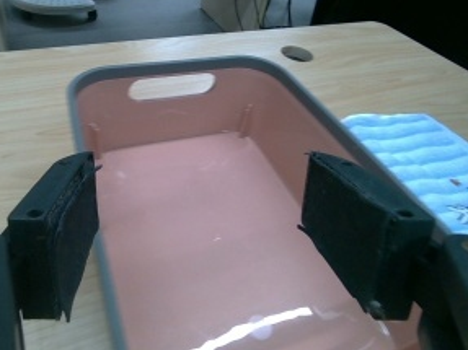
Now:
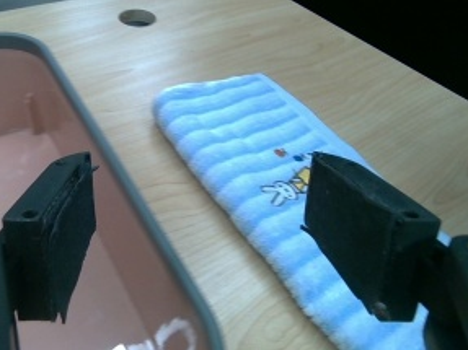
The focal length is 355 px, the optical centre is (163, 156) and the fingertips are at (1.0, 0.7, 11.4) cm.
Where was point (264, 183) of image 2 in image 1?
[449, 203]
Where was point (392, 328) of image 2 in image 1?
out of view
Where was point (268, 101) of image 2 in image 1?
[437, 138]
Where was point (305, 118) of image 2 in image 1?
out of view
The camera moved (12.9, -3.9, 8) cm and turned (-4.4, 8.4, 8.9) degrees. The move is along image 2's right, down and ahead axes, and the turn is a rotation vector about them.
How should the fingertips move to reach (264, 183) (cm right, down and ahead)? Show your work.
Same point in image 1: (449, 203)
Lens distortion: small
Corrected for the turn = (449, 203) rotated by (4.4, -8.4, -8.9) degrees = (373, 136)
Shift in x = 373 − 264 = 109 px
Pixels from centre = 373 − 163 = 210 px
Depth = (focal length × move right − pixels from centre × move ahead) ÷ shift = (355 × 12.9 − 210 × 8) ÷ 109 = (4579.5 − 1680) ÷ 109 = 2899.5 ÷ 109 = 26.6 cm
Right of the camera = (x − centre x) × depth ÷ focal length = (264 − 163) × 26.6 ÷ 355 = 7.6 cm
Down from the camera = (y − centre y) × depth ÷ focal length = (183 − 156) × 26.6 ÷ 355 = 2.0 cm
From the fingertips = (right, down, depth) − fingertips = (7.6, 2.0, 26.6) − (1.0, 0.7, 11.4) = (6.6, 1.3, 15.2) cm
Would the fingertips close on that exact spot? no
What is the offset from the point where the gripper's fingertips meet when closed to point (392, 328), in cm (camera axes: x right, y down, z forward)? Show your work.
Same point in image 1: out of view, so can't triangulate
Depth ≈ 20.6 cm
Right of the camera ≈ 13.4 cm
Down from the camera ≈ 10.1 cm
From the fingertips = (right, down, depth) − fingertips = (13.4, 10.1, 20.6) − (1.0, 0.7, 11.4) = (12.4, 9.4, 9.2) cm
Would the fingertips close on that exact spot? no
